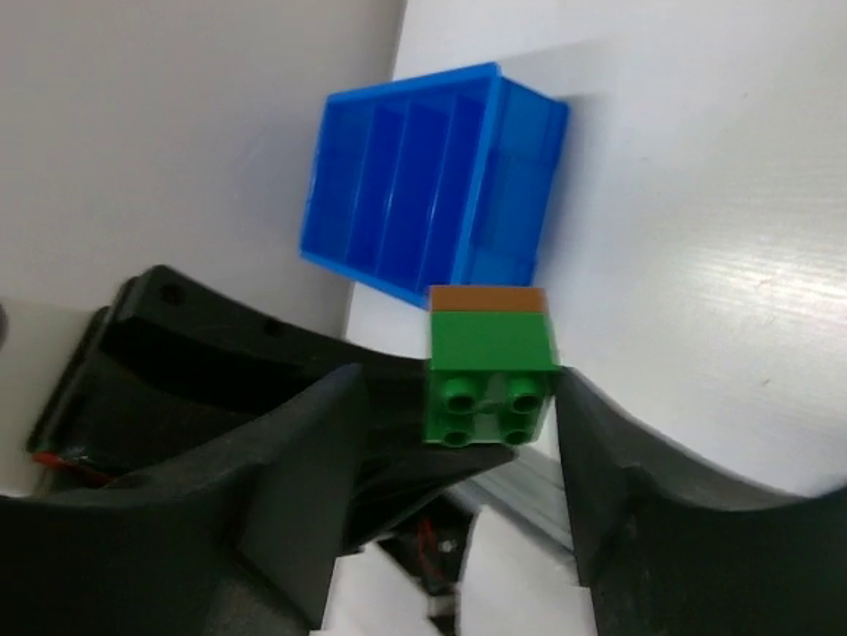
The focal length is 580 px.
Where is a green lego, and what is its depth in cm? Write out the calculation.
Pixel: (491, 363)
Opposite edges: (428, 379), (552, 379)
Size in pixels = 552 − 428 = 124 px
Real size ≈ 3.1 cm
Depth = focal length × real size / size in pixels = 580 × 3.1 / 124 = 14.5 cm
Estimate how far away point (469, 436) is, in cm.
15.2
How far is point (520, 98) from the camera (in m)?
0.442
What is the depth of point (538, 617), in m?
0.444
